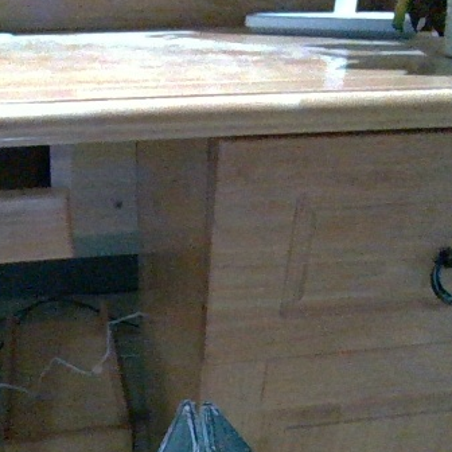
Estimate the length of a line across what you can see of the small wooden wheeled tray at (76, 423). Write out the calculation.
Physical size ≈ 22.5 cm
Opposite edges: (4, 394), (121, 379)
Apparent size = √((121 − 4)² + (394 − 379)²) = 118 px
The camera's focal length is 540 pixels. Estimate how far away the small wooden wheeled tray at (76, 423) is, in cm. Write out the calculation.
Depth = focal length × physical size / apparent size = 540 × 22.5 / 118 = 103.0 cm
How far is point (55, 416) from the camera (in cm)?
97.3
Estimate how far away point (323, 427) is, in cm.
52.9
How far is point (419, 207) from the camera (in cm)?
40.0
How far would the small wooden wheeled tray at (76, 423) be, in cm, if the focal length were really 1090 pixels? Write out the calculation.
Depth = focal length × physical size / apparent size = 1090 × 22.5 / 118 = 207.8 cm
